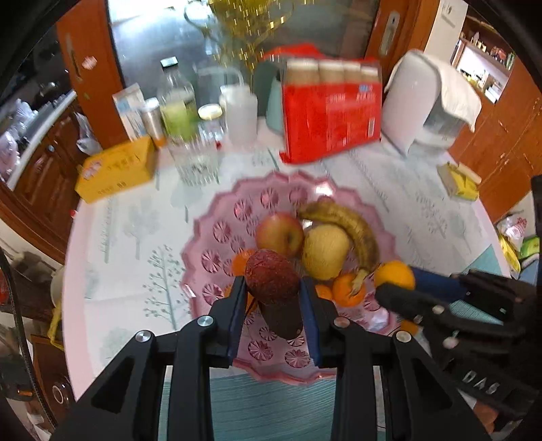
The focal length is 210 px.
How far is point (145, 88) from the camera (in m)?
0.329
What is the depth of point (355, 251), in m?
0.256
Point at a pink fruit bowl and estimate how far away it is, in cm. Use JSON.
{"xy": [224, 231], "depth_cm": 27.3}
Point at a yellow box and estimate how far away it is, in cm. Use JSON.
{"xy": [125, 166], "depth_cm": 31.5}
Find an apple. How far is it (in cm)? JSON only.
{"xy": [279, 233], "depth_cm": 25.2}
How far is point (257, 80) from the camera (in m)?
0.403
